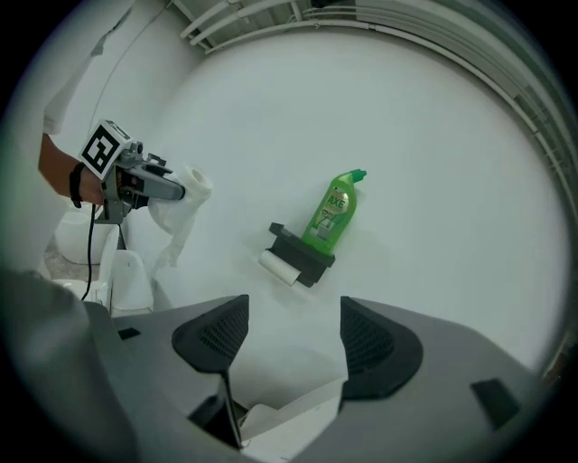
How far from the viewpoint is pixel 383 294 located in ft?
1.005

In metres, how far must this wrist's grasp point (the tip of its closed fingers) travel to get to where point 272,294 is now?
0.332

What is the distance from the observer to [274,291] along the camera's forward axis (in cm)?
39.6

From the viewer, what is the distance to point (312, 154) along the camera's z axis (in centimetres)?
39.0

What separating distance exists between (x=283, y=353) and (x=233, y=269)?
33.7cm

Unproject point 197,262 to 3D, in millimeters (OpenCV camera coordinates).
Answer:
(-390, 145, 502)

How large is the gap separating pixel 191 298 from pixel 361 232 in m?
0.743

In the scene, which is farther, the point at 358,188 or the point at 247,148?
the point at 247,148

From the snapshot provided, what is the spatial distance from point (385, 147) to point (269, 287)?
55.6 cm

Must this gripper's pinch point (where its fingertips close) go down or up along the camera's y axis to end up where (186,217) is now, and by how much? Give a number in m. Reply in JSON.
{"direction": "up", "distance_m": 0.072}

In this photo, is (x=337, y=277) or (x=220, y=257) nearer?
(x=337, y=277)

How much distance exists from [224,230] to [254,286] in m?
0.224

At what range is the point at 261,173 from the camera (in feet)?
1.431

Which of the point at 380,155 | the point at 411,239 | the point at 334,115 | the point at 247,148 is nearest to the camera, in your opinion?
the point at 411,239

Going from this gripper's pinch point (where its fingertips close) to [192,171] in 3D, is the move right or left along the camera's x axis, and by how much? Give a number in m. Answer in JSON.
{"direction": "left", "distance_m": 0.157}

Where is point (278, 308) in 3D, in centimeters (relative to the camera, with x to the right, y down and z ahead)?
(-3.5, 25.0, 38.8)

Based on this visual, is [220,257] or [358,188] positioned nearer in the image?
[358,188]

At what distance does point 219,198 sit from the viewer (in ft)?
1.585

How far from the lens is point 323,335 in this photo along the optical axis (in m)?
0.340

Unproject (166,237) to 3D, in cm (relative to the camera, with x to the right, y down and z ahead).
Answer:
(-67.3, 4.9, 59.5)

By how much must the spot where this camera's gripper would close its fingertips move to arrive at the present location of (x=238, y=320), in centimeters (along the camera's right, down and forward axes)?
(-2.7, 0.9, -2.8)

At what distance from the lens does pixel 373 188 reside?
336mm

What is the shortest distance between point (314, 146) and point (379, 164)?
20.4 centimetres

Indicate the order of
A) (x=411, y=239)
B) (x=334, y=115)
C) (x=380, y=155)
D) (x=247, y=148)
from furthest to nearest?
(x=247, y=148) → (x=334, y=115) → (x=380, y=155) → (x=411, y=239)

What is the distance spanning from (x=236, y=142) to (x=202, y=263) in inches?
20.19

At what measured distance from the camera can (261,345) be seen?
39.3 centimetres

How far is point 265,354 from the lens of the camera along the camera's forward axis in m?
0.385
